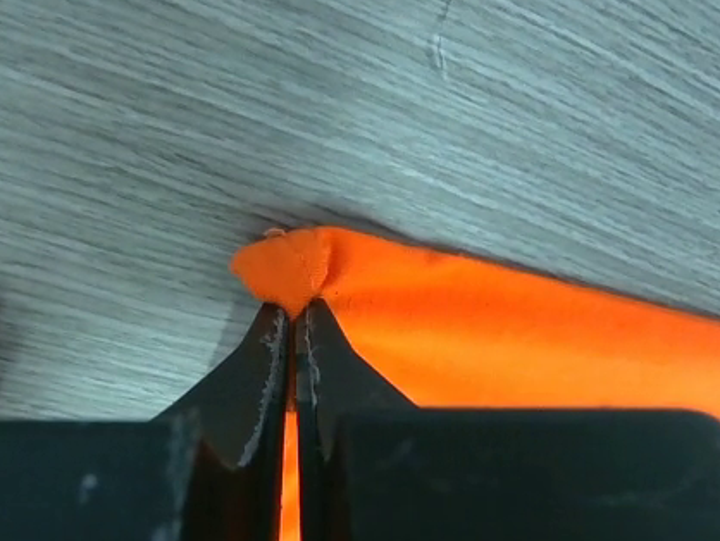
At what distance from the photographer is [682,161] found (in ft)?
0.56

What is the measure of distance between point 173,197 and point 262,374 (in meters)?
0.06

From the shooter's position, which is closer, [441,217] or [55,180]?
[55,180]

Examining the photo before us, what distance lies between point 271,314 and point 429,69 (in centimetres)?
6.1

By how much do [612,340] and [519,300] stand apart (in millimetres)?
33

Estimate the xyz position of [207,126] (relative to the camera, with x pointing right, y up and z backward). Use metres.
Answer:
(-0.031, 0.029, -0.133)

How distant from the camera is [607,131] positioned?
0.16m

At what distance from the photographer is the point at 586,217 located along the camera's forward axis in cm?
16.9

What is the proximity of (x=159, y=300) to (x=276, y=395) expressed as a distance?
6.8cm

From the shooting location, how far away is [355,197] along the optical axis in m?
0.15

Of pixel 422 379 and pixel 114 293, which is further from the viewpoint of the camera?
pixel 422 379

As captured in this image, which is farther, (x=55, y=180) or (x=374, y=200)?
(x=374, y=200)

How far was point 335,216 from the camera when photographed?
15.0 cm

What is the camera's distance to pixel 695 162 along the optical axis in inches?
6.72

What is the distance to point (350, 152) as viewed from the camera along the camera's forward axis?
144 millimetres

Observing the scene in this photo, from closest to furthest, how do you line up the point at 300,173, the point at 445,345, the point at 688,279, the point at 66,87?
the point at 66,87 < the point at 300,173 < the point at 445,345 < the point at 688,279

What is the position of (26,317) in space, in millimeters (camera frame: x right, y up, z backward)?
(-71, -10, -140)

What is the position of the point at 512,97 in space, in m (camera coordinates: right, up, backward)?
(0.033, 0.038, -0.149)

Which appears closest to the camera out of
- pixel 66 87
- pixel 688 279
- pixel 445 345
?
pixel 66 87

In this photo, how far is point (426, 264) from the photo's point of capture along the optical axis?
0.16 meters

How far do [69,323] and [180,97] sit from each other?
55 mm

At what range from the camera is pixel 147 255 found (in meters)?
0.14
